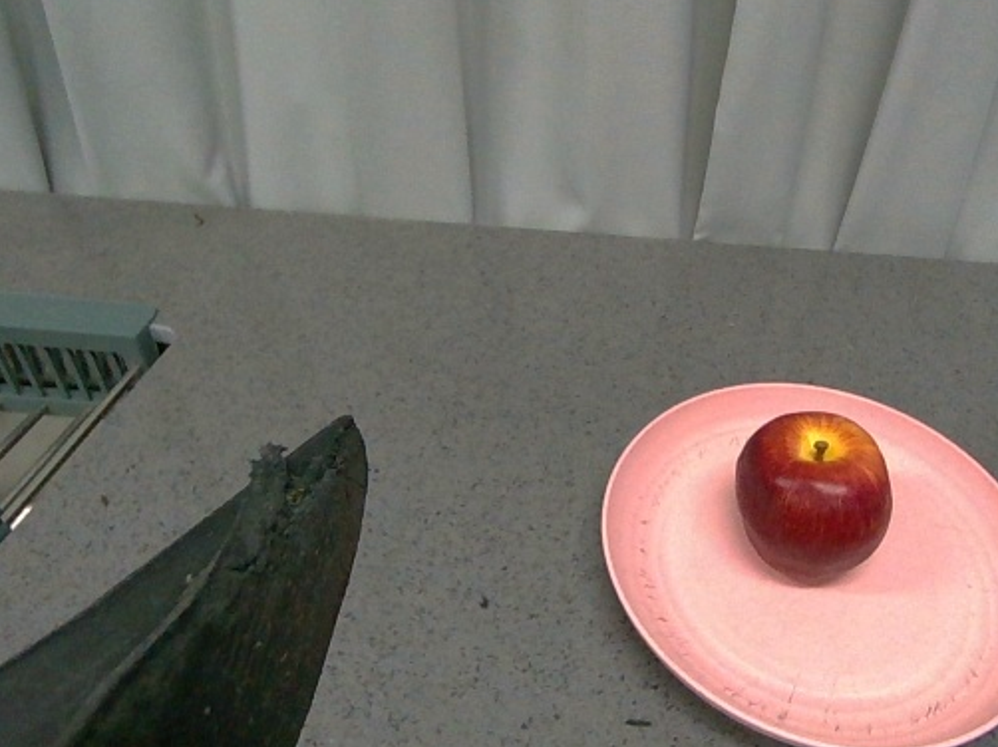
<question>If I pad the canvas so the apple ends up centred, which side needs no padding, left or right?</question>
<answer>left</answer>
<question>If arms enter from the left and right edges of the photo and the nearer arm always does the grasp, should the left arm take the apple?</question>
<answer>no</answer>
